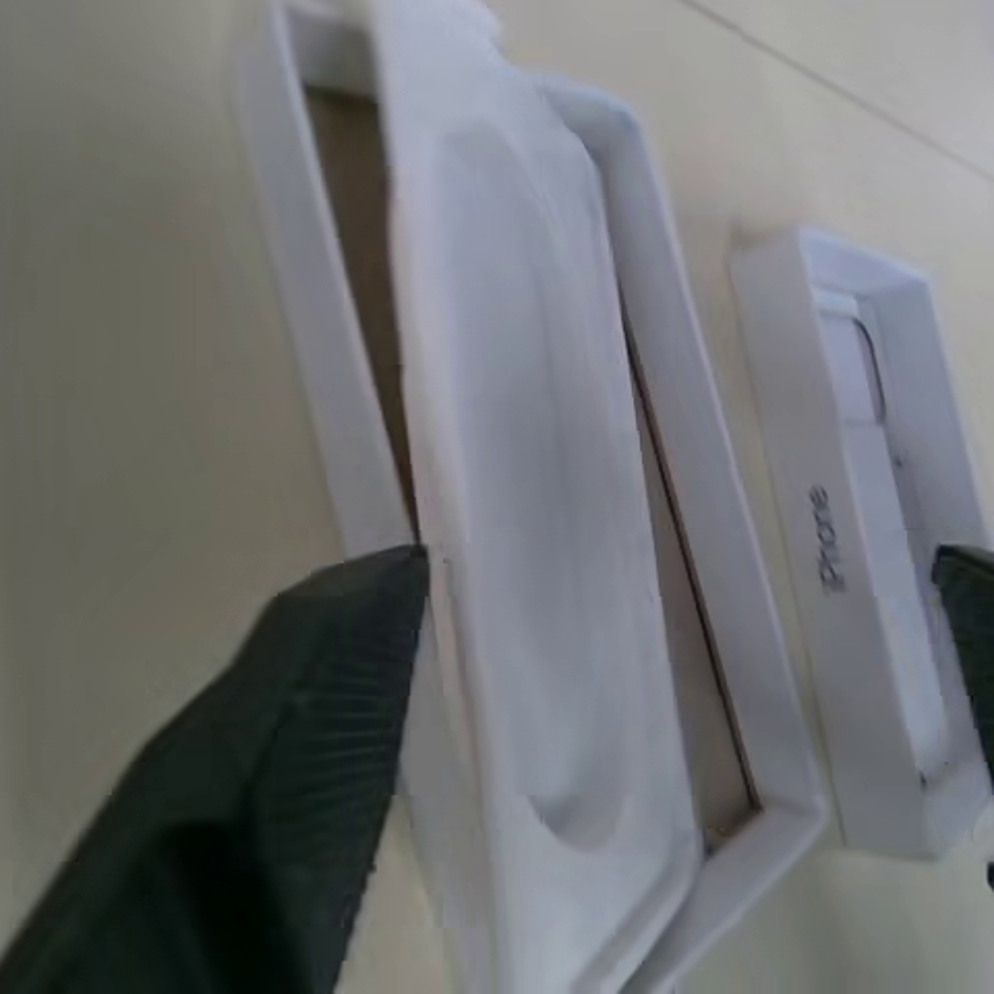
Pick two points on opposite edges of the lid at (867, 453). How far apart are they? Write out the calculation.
Actual span ≈ 19.6 cm
Edges: (825, 235), (944, 853)
Span in the image = sqrt((944 - 825)^2 + (853 - 235)^2) = 629 px
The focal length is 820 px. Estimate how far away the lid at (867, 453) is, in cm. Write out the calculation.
Depth = focal length * actual span / span in the image = 820 * 19.6 / 629 = 25.6 cm
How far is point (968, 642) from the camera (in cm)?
9.3
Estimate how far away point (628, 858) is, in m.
0.143
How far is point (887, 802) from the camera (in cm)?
23.9
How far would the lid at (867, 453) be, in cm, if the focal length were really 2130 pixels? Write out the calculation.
Depth = focal length * actual span / span in the image = 2130 * 19.6 / 629 = 66.4 cm
